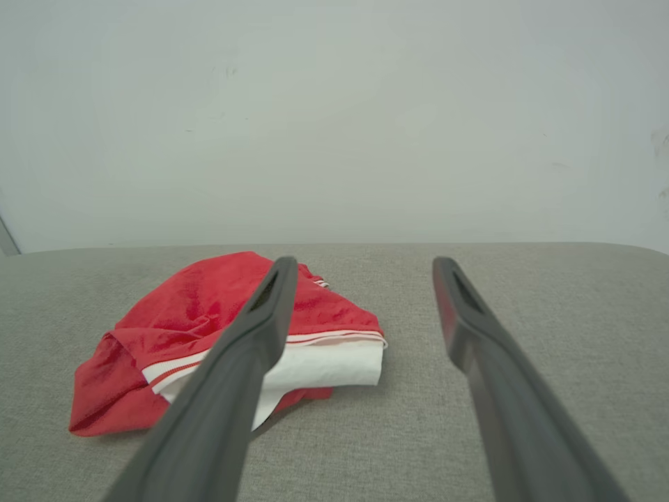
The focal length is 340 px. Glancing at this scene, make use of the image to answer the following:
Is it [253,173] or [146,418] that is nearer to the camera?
[146,418]

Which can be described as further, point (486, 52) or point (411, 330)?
point (486, 52)

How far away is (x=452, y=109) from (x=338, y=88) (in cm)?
19.3

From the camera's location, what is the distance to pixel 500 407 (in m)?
0.062

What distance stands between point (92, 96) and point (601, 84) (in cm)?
88.8

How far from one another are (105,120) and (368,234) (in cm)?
55.2

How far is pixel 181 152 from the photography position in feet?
2.188

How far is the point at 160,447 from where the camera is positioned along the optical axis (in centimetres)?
5.8

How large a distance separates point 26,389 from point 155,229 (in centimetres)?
51.0

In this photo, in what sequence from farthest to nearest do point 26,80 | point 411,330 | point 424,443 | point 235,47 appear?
point 26,80 > point 235,47 > point 411,330 > point 424,443

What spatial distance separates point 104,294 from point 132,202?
1.270 feet

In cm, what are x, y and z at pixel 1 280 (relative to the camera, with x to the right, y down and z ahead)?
(-48.0, 4.3, 50.3)

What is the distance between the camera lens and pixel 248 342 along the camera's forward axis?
8.0 cm

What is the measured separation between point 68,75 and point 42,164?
21.4 centimetres

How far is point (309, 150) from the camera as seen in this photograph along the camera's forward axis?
0.618m

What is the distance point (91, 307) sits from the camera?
15.49 inches

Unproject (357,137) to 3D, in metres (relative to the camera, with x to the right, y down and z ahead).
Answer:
(0.041, -0.200, 0.591)

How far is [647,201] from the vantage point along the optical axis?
1.777ft

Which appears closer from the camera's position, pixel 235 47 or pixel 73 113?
pixel 235 47

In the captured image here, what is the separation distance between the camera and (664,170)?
1.691 feet

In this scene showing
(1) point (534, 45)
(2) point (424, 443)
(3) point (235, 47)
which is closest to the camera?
(2) point (424, 443)

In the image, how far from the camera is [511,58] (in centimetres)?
49.7

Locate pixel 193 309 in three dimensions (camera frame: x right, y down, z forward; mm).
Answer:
(-111, 46, 276)
